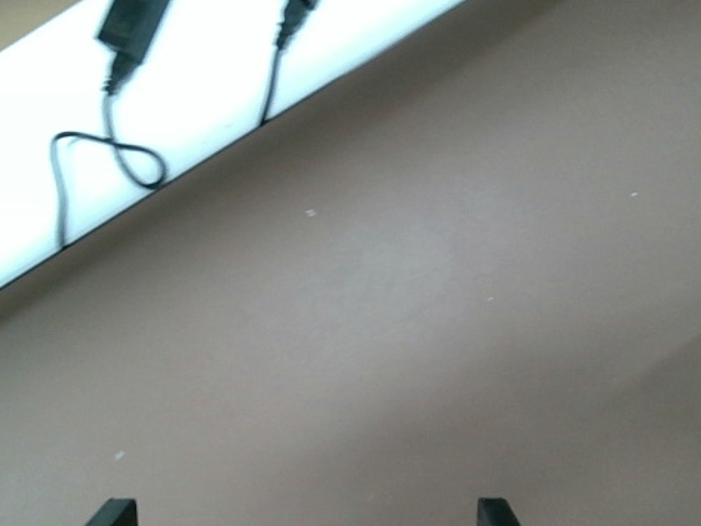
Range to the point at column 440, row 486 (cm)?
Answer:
Estimated at 53 cm.
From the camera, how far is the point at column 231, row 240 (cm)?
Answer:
The point at column 231, row 240 sits about 57 cm away.
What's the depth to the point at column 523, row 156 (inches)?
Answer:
Roughly 21 in from the viewpoint.
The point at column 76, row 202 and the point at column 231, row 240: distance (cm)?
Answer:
Somewhere around 15 cm.
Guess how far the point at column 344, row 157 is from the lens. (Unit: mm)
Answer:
Estimated at 562 mm.
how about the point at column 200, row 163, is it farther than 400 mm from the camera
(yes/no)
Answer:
yes
